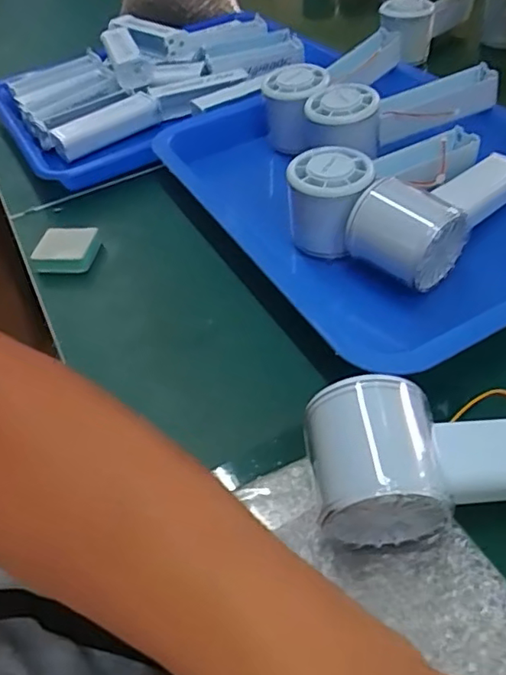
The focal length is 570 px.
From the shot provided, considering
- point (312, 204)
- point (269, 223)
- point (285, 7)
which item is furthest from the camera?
point (285, 7)

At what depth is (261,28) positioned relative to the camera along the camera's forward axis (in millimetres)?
642

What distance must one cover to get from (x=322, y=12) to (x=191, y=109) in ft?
1.844

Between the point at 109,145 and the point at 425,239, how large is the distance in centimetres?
32.1

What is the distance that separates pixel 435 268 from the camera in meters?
0.354

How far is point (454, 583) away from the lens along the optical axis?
0.247m

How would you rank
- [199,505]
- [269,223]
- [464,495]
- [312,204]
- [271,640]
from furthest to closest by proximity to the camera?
[269,223] → [312,204] → [464,495] → [199,505] → [271,640]

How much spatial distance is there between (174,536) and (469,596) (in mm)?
128

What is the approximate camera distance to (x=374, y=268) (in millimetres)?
374

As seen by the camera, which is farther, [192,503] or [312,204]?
[312,204]

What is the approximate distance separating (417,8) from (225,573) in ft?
1.981

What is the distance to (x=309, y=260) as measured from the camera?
0.403 m

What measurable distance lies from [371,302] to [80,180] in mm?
284

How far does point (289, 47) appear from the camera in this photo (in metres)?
0.596

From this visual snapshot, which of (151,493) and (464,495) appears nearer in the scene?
(151,493)

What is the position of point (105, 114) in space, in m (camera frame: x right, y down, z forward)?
(-0.144, -0.219, 0.549)

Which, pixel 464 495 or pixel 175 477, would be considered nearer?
pixel 175 477

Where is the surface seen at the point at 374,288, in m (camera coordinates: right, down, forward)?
(0.081, -0.033, 0.380)

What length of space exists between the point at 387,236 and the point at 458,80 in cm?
18.8

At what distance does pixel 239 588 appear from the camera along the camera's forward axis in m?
0.194

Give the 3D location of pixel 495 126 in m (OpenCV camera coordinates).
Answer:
(0.190, -0.165, 0.436)

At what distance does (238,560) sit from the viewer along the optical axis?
0.201m

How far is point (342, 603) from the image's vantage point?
0.194 m
